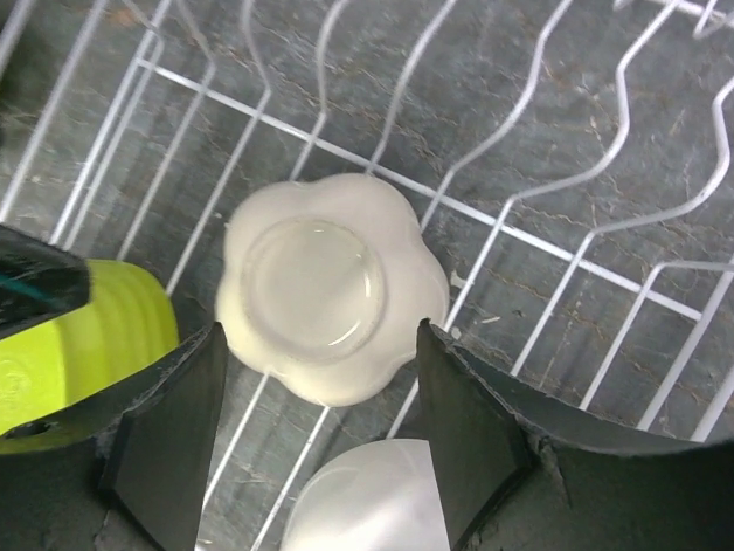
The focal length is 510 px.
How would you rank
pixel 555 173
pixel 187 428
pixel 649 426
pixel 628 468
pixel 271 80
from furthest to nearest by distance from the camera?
pixel 271 80 > pixel 555 173 > pixel 649 426 > pixel 187 428 > pixel 628 468

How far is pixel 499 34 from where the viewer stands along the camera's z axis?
24.1 cm

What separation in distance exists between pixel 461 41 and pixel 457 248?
98mm

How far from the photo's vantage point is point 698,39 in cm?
22.9

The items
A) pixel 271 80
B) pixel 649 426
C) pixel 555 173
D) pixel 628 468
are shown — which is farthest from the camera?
pixel 271 80

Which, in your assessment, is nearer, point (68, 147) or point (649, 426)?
point (649, 426)

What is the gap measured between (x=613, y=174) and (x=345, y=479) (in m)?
0.17

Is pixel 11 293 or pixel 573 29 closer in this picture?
pixel 11 293

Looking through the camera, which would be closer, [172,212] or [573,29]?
[573,29]

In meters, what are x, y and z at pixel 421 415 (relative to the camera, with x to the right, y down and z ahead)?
(0.025, 0.065, 0.237)

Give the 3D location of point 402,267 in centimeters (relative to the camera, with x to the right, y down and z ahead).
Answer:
(1.3, -0.3, 18.6)

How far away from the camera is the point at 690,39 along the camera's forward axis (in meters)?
0.23

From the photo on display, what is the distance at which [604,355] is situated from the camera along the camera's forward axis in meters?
0.23

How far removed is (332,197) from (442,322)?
0.226 feet

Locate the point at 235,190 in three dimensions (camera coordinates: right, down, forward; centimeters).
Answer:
(-6.8, -4.4, 25.5)

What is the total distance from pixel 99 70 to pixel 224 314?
0.18 metres

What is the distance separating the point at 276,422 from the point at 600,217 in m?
0.18

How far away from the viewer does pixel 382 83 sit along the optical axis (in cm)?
24.7

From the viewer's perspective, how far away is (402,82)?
0.25 meters

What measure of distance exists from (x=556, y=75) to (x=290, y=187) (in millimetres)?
134

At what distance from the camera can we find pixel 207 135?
258 millimetres

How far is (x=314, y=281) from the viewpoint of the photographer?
18.0cm

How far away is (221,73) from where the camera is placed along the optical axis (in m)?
0.26
